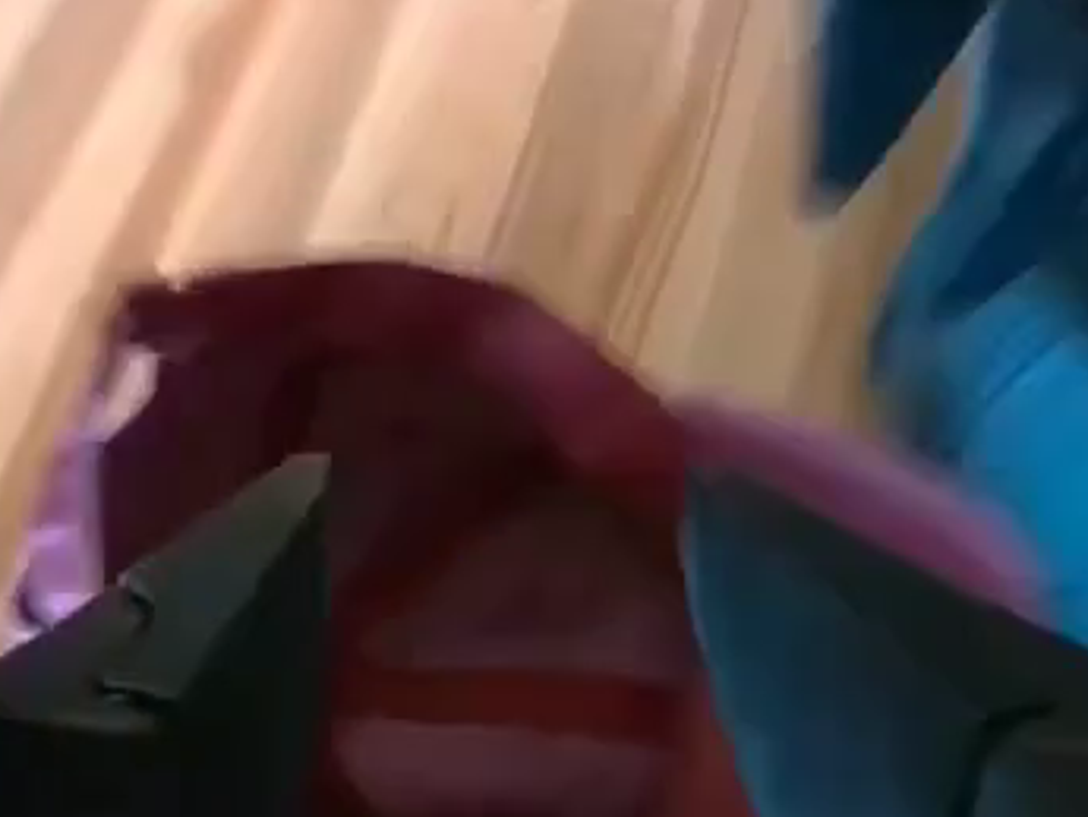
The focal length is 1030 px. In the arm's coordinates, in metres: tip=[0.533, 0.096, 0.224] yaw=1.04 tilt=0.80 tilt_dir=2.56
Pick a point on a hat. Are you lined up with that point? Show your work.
Hat: pixel (465, 455)
Where the gripper would land if lowered straight down: (443, 707)
Error right in the picture ≈ 0.005 m
Error up in the picture ≈ 0.069 m
Picture right, in the arm's axes = (cos(yaw), sin(yaw)) = (cos(1.04), sin(1.04)) = (0.506, 0.862)
Picture up, in the arm's axes = (-sin(yaw), cos(yaw)) = (-0.862, 0.506)
Move = error right · picture right + error up · picture up = 0.005 · (0.506, 0.862) + 0.069 · (-0.862, 0.506) = (-0.057, 0.039) m
Target = tip + move = (0.533, 0.096) + (-0.057, 0.039) = (0.476, 0.135) m
Distance to move = √((-0.057)² + 0.039²) = 0.069 m
Lined up (within 0.02 m)? 0.069 ≥ 0.02, so no
